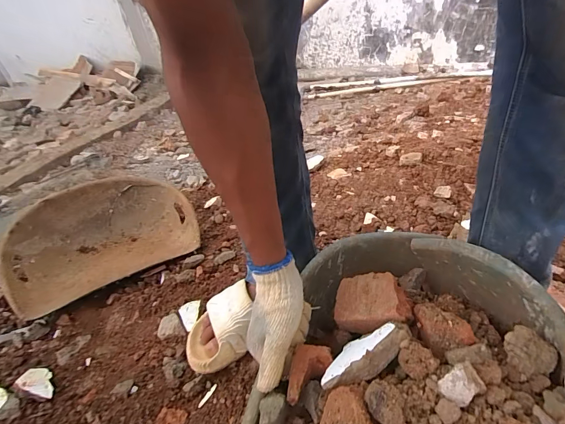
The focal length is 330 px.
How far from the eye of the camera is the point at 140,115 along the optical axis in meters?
2.464

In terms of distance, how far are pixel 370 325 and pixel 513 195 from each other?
25.2 cm

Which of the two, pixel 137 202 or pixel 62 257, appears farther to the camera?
pixel 137 202

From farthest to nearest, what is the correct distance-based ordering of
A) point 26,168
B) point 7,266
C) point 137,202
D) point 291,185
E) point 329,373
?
point 26,168
point 137,202
point 7,266
point 291,185
point 329,373

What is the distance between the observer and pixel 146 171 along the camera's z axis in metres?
1.573

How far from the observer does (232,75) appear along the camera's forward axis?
31.3 cm

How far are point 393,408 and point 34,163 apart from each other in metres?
2.318

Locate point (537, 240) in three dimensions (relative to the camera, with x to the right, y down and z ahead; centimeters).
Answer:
(34.1, 3.8, 41.5)

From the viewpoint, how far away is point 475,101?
1.587 meters

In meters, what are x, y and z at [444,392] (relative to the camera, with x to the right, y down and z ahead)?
(0.159, 0.177, 0.313)

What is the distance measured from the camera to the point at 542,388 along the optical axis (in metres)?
0.316

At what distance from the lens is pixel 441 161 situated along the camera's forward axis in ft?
3.286

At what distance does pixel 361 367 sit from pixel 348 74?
2580 mm

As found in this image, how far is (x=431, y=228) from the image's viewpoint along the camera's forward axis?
31.81 inches

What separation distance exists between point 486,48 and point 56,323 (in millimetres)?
2814

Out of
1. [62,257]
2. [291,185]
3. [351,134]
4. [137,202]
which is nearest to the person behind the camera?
[291,185]

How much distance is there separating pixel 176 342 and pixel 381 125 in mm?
1356

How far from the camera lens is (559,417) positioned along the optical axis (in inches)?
11.42

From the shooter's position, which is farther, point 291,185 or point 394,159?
point 394,159

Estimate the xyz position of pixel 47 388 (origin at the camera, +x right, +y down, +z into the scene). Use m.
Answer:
(-0.400, 0.303, 0.615)

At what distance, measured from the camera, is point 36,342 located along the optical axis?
0.750 m

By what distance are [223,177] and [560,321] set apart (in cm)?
38.0

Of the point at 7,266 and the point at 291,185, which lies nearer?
the point at 291,185
